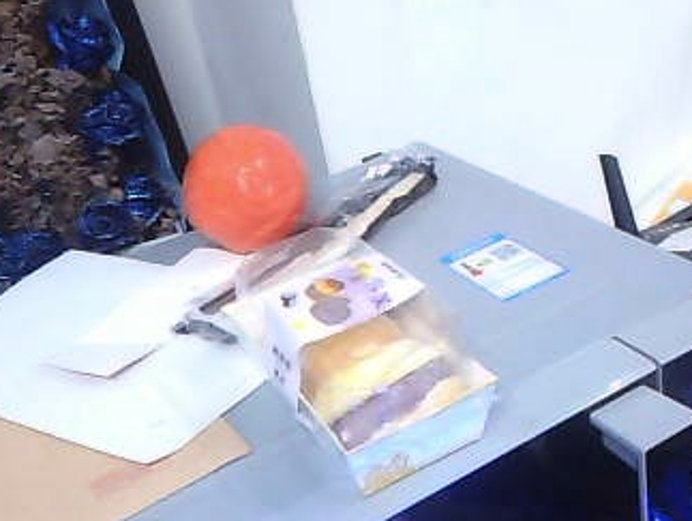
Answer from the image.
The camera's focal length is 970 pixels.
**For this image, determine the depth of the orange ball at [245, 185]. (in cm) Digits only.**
57.3

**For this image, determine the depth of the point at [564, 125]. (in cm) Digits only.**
100.4

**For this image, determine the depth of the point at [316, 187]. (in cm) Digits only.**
67.3

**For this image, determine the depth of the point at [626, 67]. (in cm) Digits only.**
103.3

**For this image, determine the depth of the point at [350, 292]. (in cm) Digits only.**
42.5

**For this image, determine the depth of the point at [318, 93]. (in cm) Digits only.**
81.7

